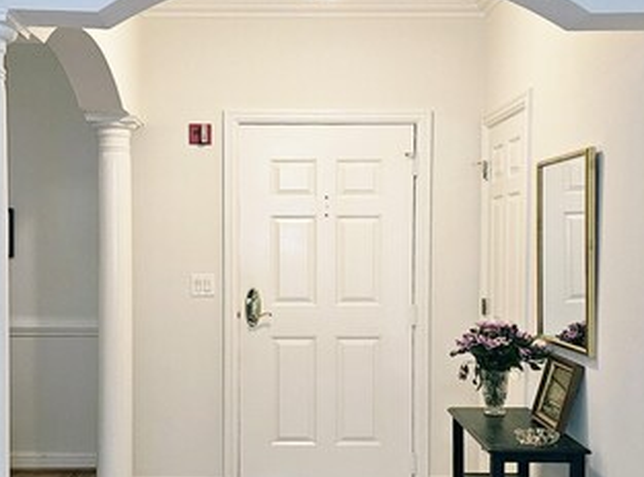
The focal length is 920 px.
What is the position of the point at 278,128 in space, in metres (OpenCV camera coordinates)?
(-0.23, -0.58, 4.90)

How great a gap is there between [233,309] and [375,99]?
1340 millimetres

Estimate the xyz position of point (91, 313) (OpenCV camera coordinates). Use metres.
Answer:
(-1.38, 0.45, 5.50)

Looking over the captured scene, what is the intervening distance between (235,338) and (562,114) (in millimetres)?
2141

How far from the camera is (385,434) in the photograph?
491 cm

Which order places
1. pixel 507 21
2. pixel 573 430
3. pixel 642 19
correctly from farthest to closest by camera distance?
pixel 507 21 > pixel 573 430 > pixel 642 19

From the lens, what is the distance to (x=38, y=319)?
216 inches

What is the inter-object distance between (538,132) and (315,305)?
1.59 m

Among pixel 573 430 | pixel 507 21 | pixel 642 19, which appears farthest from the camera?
pixel 507 21

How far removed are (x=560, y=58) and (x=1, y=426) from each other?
94.9 inches

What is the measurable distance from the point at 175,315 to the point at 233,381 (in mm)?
464

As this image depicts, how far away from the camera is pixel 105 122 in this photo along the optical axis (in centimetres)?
457

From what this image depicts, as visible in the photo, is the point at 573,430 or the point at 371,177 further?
the point at 371,177

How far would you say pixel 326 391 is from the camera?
16.1 ft

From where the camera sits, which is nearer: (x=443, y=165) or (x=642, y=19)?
(x=642, y=19)

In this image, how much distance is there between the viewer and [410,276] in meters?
4.92

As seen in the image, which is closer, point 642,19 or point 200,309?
point 642,19

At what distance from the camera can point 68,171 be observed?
18.1 feet

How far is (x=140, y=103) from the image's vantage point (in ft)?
16.0

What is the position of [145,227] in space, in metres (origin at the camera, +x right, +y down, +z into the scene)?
(-0.94, -0.06, 4.87)

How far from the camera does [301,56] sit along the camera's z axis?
4.91m

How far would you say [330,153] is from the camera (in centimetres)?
491

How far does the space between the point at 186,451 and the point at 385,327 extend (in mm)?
1255
